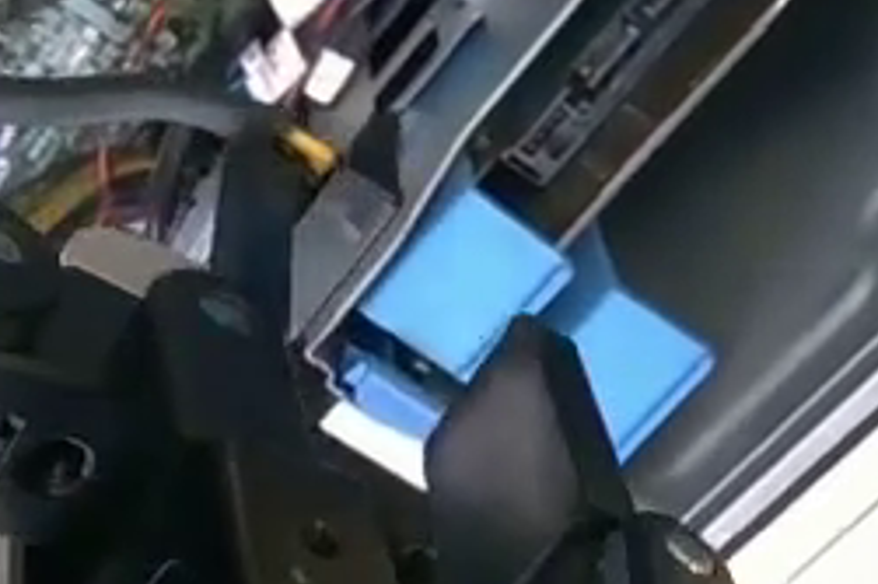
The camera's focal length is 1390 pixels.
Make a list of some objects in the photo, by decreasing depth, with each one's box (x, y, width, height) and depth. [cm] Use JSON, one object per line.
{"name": "black cable", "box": [147, 126, 49, 115], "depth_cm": 28.2}
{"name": "blue plastic latch", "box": [546, 238, 168, 220], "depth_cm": 21.7}
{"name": "blue plastic latch", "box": [339, 353, 105, 88], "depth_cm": 21.5}
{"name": "blue plastic latch", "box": [360, 189, 214, 192], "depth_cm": 20.8}

